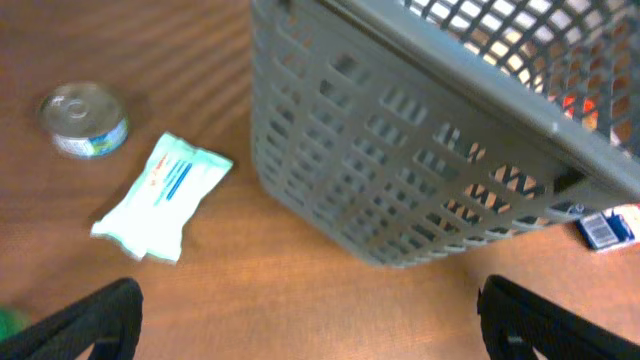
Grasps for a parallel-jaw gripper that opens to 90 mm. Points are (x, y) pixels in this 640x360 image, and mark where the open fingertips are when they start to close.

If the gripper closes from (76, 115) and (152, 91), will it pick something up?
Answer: No

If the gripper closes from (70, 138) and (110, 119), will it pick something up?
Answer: No

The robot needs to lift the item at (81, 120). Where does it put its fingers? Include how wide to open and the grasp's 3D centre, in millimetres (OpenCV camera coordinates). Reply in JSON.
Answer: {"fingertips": [[40, 139], [132, 114]], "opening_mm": 90, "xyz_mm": [-256, -60, 355]}

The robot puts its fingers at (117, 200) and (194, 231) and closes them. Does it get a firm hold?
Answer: Yes

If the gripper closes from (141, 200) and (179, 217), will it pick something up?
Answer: No

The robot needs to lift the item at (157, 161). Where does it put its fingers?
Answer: [[130, 183], [203, 215]]

